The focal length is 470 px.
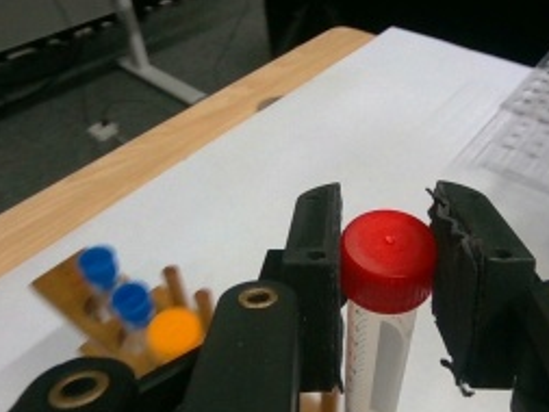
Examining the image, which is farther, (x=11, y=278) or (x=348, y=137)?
(x=348, y=137)

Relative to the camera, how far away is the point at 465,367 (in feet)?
0.250

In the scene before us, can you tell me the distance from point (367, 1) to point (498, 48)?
47.4 centimetres

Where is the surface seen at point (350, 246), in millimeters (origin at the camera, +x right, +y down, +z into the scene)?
(14, 7, 87)

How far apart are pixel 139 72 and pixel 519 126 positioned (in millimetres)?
1674

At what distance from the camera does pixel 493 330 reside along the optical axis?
0.235 feet

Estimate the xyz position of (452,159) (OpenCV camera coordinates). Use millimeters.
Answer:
(181, -48, 460)

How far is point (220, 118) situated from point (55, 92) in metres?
1.549

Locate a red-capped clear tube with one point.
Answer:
[387,261]

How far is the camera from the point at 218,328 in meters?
0.066

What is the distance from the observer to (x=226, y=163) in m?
0.483

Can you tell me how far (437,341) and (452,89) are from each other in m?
0.355

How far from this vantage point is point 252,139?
0.511 m

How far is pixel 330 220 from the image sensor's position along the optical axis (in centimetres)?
8.6

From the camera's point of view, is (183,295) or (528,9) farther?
(528,9)

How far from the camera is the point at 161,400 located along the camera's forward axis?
2.68 inches

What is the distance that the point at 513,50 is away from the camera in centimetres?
103.6

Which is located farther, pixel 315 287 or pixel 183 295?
pixel 183 295
